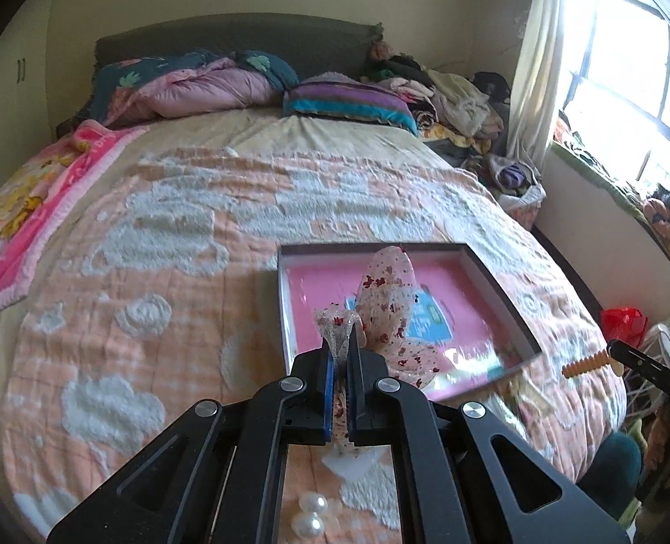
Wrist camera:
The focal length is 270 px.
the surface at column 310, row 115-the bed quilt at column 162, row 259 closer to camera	The bed quilt at column 162, row 259
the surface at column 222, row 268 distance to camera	34.4cm
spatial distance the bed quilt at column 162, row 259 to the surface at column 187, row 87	97.3cm
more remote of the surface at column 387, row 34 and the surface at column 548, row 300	The surface at column 387, row 34
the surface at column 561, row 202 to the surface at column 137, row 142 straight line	224.4cm
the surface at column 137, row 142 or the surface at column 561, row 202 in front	The surface at column 137, row 142
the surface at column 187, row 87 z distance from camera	82.7cm
